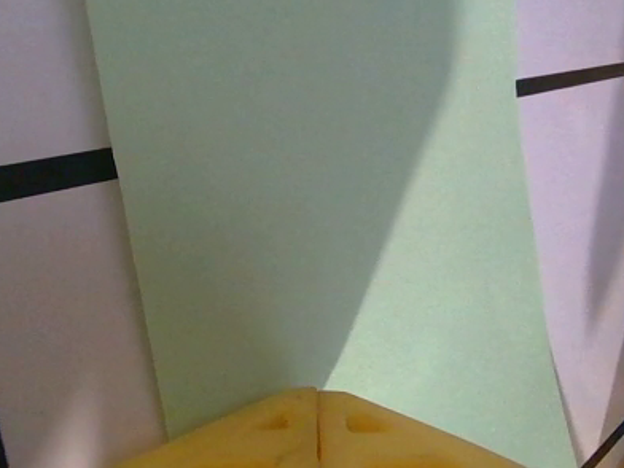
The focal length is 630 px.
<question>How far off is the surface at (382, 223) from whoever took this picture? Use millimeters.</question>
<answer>112 mm</answer>
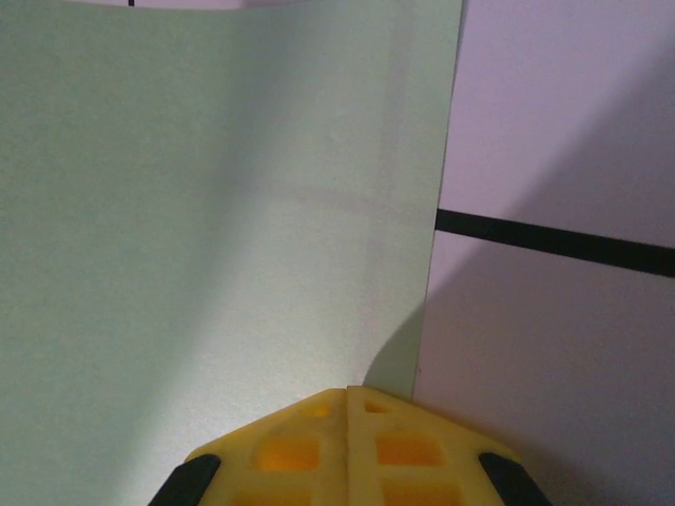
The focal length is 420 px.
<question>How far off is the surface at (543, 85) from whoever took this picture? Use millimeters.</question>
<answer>63 mm</answer>
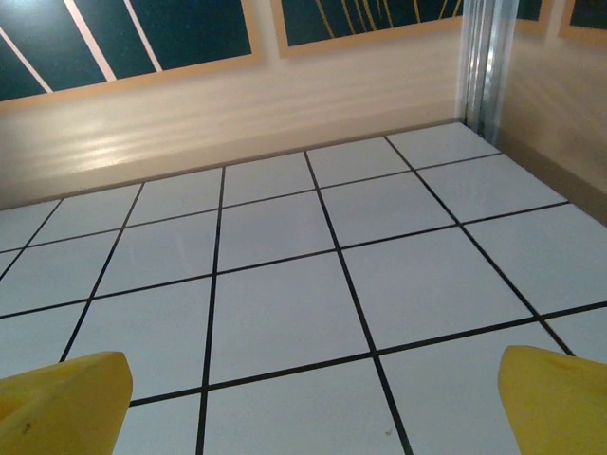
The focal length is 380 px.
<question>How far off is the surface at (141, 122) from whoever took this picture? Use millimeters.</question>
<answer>449 mm</answer>
